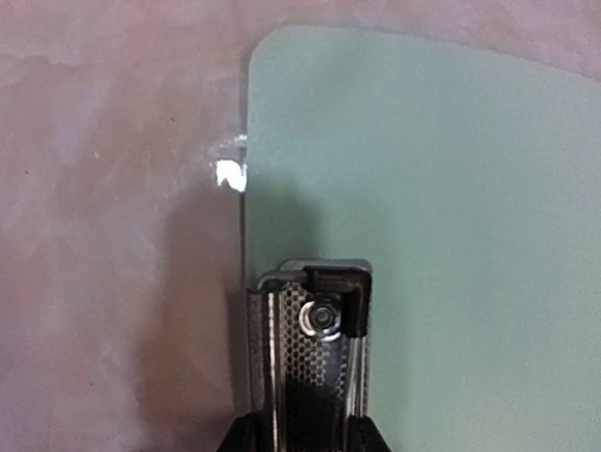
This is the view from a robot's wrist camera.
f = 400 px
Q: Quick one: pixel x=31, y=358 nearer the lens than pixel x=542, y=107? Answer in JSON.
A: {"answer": true}
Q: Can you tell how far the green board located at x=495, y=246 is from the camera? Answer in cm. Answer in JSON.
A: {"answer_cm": 10.5}
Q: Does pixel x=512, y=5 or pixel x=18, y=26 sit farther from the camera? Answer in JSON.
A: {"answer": "pixel x=512, y=5"}
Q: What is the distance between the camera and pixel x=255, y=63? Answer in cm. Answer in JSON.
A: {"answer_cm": 9.4}
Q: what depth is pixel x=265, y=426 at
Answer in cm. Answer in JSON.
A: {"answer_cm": 8.5}
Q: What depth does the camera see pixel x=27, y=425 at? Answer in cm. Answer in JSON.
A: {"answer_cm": 8.5}
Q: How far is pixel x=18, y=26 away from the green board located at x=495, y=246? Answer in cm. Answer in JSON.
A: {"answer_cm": 14.8}
